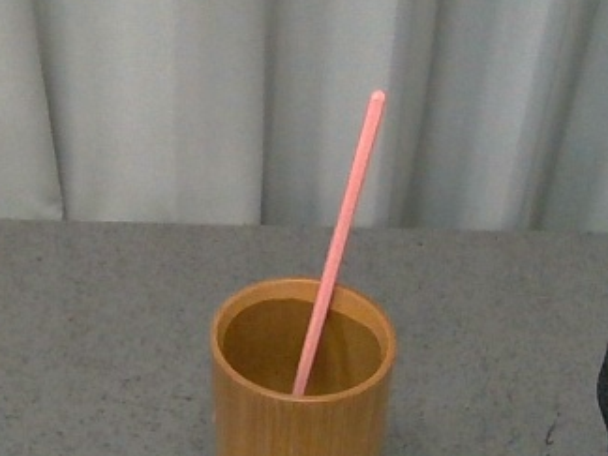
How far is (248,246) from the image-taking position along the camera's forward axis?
0.62 m

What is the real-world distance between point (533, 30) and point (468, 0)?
0.06 m

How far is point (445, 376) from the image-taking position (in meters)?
0.51

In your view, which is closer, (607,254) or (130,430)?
(130,430)

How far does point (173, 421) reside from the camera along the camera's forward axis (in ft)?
1.50

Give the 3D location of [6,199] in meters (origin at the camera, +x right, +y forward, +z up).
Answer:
(-0.255, 0.616, 0.024)

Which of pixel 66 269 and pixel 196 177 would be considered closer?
pixel 66 269

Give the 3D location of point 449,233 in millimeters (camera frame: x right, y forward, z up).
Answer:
(123, 659, -4)

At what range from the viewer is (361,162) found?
1.166 feet

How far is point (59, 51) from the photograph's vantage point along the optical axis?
575 millimetres

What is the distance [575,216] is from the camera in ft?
2.36

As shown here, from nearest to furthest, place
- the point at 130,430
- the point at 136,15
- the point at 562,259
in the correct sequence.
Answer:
the point at 130,430
the point at 136,15
the point at 562,259

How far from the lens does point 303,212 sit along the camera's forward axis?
0.68 m

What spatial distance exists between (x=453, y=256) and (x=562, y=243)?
9.9 cm

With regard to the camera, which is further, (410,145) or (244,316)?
(410,145)

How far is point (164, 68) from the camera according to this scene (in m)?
0.57

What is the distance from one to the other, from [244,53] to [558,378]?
0.32 m

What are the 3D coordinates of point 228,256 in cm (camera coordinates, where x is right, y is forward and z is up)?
(-6.2, 60.3, -2.3)

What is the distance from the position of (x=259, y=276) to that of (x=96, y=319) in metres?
0.13

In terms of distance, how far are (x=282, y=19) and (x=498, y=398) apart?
0.32m

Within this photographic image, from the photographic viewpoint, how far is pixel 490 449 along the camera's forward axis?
0.46 m

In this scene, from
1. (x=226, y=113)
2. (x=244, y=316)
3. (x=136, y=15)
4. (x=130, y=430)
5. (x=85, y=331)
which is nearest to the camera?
(x=244, y=316)

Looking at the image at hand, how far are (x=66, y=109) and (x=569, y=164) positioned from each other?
0.45 metres
